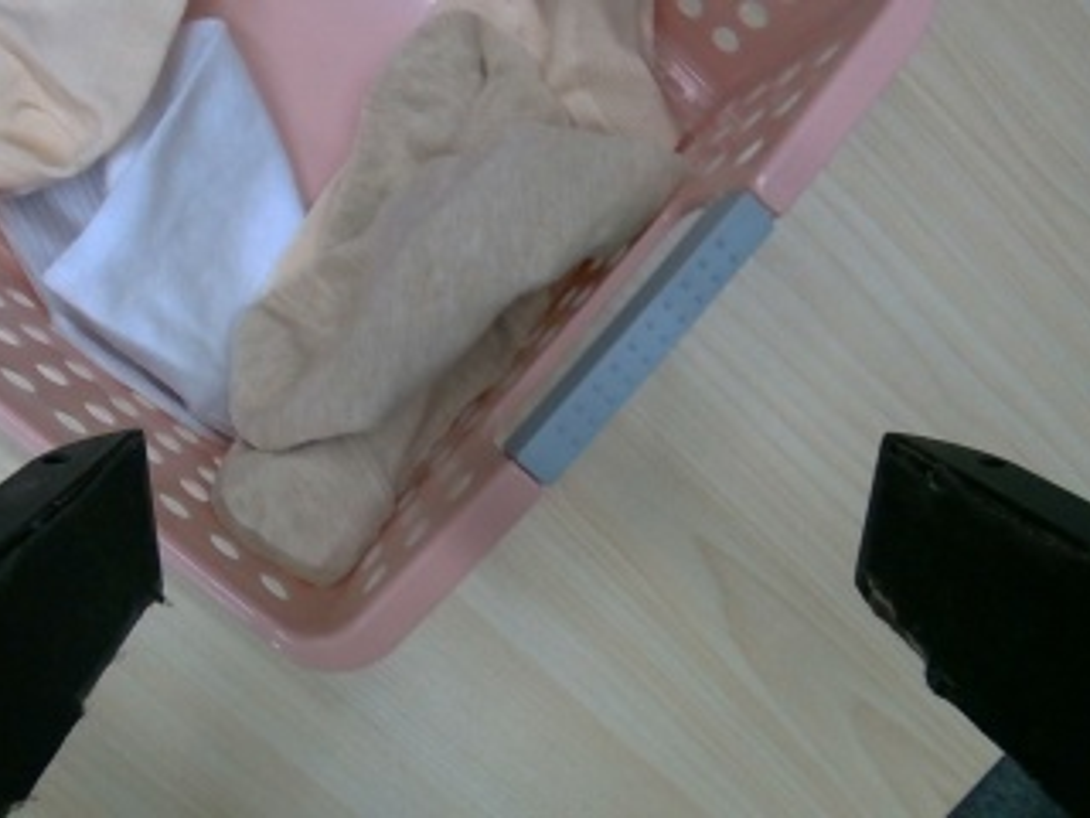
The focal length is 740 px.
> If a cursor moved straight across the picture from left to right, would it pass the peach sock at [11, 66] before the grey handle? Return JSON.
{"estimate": "yes"}
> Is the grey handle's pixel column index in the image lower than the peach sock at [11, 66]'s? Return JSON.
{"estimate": "no"}
